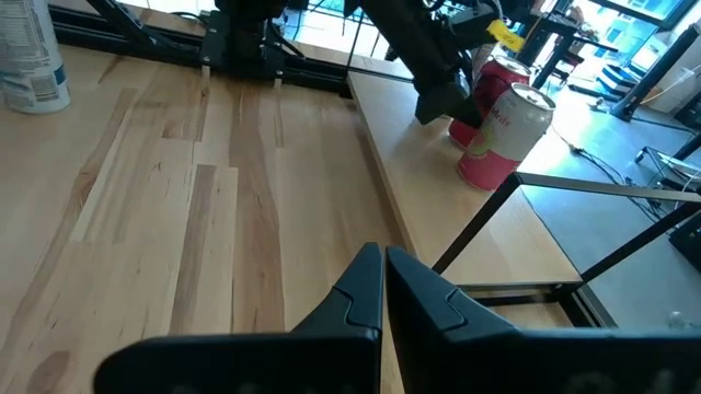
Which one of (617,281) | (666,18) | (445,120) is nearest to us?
(445,120)

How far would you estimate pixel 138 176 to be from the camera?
0.362 metres

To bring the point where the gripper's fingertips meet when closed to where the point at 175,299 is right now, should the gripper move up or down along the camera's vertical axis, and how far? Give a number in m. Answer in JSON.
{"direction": "down", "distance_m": 0.063}

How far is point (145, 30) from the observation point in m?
0.499

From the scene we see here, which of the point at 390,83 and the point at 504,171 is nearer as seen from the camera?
the point at 504,171

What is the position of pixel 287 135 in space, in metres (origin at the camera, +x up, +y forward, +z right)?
(0.087, 0.490, -0.097)

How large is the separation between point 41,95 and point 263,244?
282 millimetres

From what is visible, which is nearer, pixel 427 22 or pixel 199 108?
pixel 427 22

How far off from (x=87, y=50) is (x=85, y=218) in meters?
0.313

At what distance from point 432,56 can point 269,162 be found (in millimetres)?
224

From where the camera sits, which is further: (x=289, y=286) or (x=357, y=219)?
(x=357, y=219)

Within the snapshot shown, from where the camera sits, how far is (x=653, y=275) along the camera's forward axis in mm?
1990

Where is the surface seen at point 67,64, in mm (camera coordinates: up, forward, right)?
(174, 455, -376)

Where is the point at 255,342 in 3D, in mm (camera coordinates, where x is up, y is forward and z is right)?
(-14, 35, -10)

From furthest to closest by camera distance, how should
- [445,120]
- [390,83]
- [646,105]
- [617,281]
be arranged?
[646,105] → [617,281] → [390,83] → [445,120]

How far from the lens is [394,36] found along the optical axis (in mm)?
378

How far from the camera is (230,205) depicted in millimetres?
372

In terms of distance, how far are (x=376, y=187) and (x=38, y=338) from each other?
0.347 meters

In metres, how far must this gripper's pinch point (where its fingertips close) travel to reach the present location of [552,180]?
0.176

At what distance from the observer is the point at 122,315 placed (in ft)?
0.869

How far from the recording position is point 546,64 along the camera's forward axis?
2.974m

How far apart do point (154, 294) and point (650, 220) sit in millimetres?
3043

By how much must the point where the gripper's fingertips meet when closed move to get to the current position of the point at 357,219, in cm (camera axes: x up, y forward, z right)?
(-0.6, 30.4, -1.1)

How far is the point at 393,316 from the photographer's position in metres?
0.088

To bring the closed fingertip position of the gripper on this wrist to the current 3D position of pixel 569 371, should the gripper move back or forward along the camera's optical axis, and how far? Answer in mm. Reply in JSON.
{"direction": "back", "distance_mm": 73}

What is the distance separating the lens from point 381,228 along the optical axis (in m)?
0.414

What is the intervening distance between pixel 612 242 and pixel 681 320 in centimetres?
47.8
